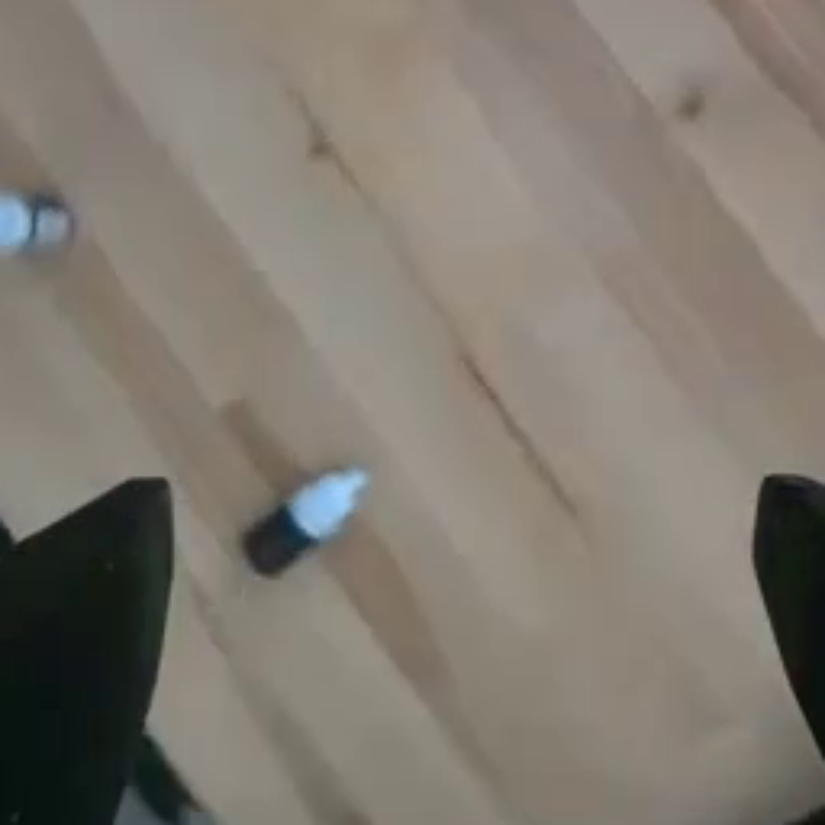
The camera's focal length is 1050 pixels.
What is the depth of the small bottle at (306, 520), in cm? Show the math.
True span ≈ 4.9 cm
Edge pixels: (252, 565), (364, 474)
Span in pixels = sqrt((364 - 252)^2 + (565 - 474)^2) = 144 px
Depth = focal length * true span / span in pixels = 1050 * 4.9 / 144 = 35.7 cm
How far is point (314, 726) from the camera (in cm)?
37.5
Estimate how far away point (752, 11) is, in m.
0.31
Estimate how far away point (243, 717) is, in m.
0.38
